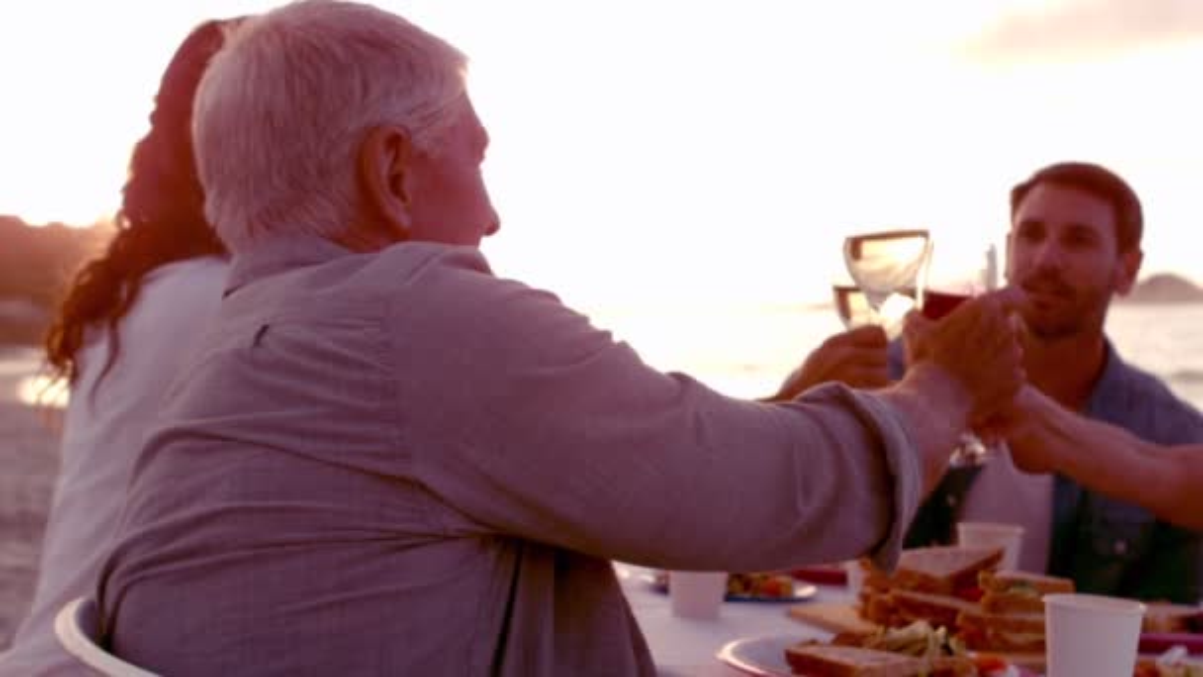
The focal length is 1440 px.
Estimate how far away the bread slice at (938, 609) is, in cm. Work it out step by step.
Edges: (889, 594), (977, 605)
Real size ≈ 15.6 cm
Size in pixels = √((977 − 889)² + (605 − 594)²) = 89 px
Distance from the camera = focal length × real size ÷ size in pixels = 1440 × 15.6 ÷ 89 = 252.4 cm
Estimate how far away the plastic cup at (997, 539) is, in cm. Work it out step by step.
Edges: (957, 543), (1022, 543)
Real size ≈ 13.2 cm
Size in pixels = 1022 − 957 = 65 px
Distance from the camera = focal length × real size ÷ size in pixels = 1440 × 13.2 ÷ 65 = 292.4 cm
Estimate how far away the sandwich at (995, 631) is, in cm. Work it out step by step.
Edges: (956, 627), (1045, 634)
Real size ≈ 14.8 cm
Size in pixels = √((1045 − 956)² + (634 − 627)²) = 89 px
Distance from the camera = focal length × real size ÷ size in pixels = 1440 × 14.8 ÷ 89 = 239.5 cm
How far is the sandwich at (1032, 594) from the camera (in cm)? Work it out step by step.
Edges: (980, 591), (1074, 591)
Real size ≈ 16.1 cm
Size in pixels = 1074 − 980 = 94 px
Distance from the camera = focal length × real size ÷ size in pixels = 1440 × 16.1 ÷ 94 = 246.6 cm
